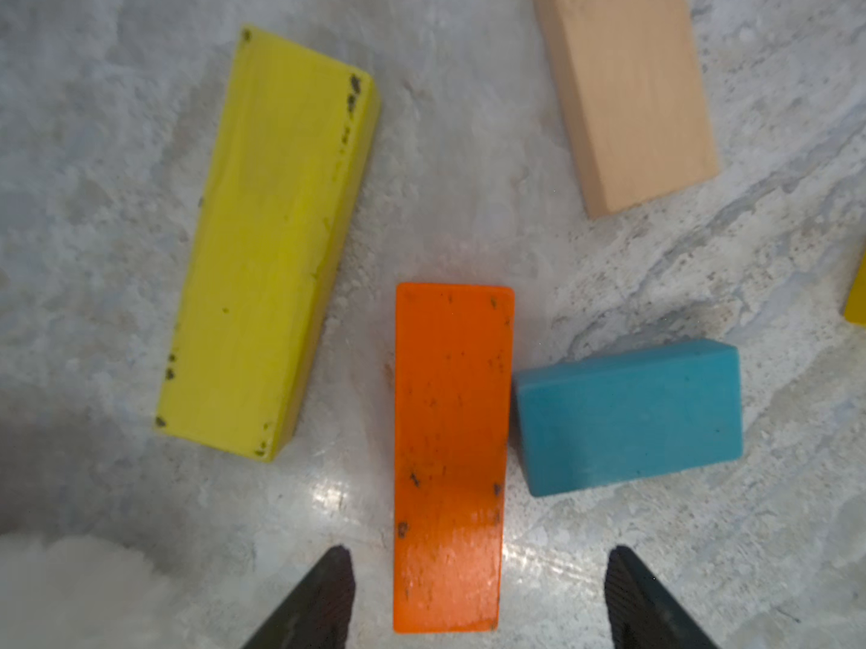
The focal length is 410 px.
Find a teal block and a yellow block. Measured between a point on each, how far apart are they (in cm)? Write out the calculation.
Teal block: pixel (630, 418), depth ≈ 10.4 cm
Yellow block: pixel (268, 246), depth ≈ 9.2 cm
Gap in the image plane ≈ 9.5 cm
Depth gap = 10.4 - 9.2 = 1.2 cm
Total distance = sqrt(gap in the image plane^2 + depth gap^2) = sqrt(9.5^2 + 1.2^2) = 9.6 cm
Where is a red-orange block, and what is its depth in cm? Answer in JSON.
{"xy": [451, 451], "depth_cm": 10.3}
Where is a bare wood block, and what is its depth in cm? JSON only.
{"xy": [626, 82], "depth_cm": 9.2}
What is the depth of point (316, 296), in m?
0.096
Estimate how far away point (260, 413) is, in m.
0.098
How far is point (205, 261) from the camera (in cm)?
9.1
